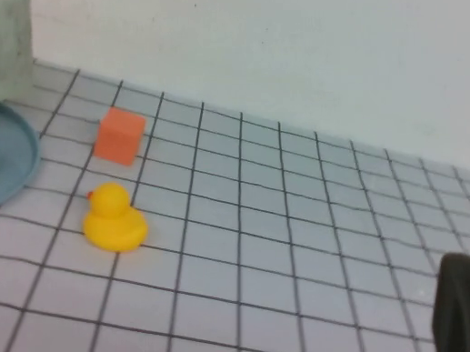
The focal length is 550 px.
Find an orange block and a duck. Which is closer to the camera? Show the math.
Orange block: pixel (119, 134), depth: about 52.5 cm
Duck: pixel (115, 219), depth: about 43.6 cm
Depths: 43.6 < 52.5
Closer: duck
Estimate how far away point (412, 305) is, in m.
0.499
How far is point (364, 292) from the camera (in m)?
0.492
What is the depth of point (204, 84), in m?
0.685
